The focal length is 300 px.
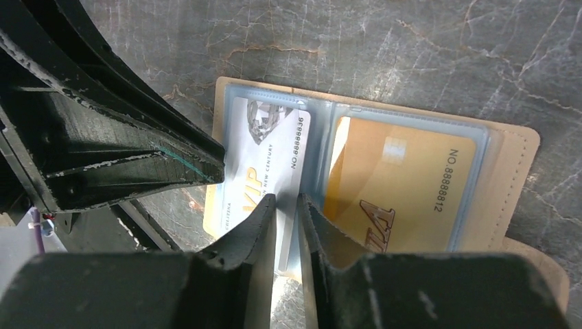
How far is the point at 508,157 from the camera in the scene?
0.349 ft

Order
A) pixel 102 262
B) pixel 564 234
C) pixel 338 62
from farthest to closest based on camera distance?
pixel 338 62, pixel 564 234, pixel 102 262

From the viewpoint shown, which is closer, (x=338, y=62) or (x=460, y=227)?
(x=460, y=227)

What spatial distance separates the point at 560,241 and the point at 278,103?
127 millimetres

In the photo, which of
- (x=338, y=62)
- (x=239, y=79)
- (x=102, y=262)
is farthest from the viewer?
(x=239, y=79)

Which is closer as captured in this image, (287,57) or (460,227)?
(460,227)

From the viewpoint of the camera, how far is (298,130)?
148mm

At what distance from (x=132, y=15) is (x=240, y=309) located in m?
0.245

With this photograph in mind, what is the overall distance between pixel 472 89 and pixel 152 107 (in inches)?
5.71

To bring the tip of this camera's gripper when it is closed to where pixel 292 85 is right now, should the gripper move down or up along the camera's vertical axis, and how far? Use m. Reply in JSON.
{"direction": "up", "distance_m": 0.059}

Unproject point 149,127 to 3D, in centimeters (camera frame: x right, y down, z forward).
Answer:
(-6.4, -1.7, 13.5)

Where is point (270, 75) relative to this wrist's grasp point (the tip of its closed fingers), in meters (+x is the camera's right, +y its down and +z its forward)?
(-0.009, -0.066, 0.011)

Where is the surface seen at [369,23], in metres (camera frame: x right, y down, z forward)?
(0.035, -0.062, 0.128)

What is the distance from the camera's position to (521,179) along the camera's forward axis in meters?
0.105

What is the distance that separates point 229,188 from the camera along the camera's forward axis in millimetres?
181

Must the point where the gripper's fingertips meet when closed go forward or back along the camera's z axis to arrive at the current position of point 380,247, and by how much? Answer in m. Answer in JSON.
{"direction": "back", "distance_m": 0.019}

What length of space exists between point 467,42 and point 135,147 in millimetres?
149

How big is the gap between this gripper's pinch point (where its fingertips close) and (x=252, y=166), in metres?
0.031

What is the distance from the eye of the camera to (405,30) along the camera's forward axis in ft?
0.396

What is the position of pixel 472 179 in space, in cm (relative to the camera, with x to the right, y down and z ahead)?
(7.0, 0.5, 11.3)

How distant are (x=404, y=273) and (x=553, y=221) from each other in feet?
0.350

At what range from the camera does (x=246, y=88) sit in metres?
0.169

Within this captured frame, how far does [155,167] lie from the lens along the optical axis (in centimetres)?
15.1

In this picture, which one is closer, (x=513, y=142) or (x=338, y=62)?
(x=513, y=142)

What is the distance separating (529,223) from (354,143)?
71 mm

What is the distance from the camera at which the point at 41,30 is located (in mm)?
108

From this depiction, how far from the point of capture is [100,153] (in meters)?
0.140
